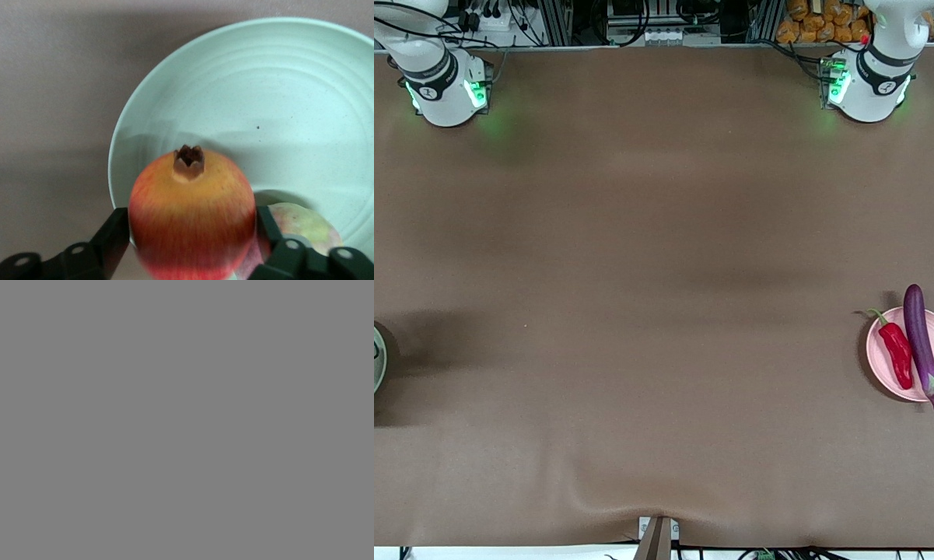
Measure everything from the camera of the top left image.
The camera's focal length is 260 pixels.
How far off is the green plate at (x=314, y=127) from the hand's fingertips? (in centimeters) 10.5
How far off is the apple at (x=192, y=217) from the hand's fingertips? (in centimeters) 5.3
